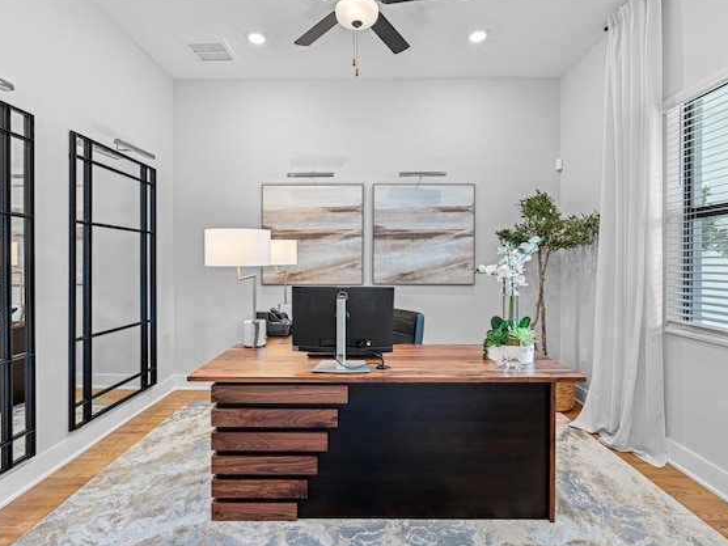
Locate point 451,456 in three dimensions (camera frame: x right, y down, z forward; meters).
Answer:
(0.42, 0.89, 2.21)

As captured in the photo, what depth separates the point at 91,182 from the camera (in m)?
3.15

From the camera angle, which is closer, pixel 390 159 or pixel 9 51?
pixel 9 51

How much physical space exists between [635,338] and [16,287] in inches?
145

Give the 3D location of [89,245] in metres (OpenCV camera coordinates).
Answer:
(-1.90, -0.19, 3.13)

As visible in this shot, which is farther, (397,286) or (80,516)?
(397,286)

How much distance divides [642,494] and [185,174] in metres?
4.44

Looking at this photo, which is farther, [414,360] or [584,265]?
[584,265]

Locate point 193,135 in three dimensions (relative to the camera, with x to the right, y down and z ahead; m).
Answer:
(-1.70, -1.37, 4.49)

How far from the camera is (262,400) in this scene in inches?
83.9

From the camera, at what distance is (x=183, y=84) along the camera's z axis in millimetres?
4469

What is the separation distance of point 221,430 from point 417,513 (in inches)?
40.8

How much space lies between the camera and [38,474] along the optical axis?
2627 millimetres

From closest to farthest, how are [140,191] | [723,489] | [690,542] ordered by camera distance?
[690,542] → [723,489] → [140,191]

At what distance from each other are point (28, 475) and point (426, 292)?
331 centimetres

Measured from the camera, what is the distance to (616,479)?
2621 mm

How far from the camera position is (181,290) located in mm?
4514

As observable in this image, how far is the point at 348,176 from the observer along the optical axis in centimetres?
446

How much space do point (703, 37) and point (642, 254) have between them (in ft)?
4.17

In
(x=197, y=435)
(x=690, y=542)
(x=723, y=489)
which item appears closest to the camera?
(x=690, y=542)

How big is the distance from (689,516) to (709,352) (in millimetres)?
876

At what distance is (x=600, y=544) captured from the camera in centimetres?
204

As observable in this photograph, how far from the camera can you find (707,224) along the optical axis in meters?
2.62
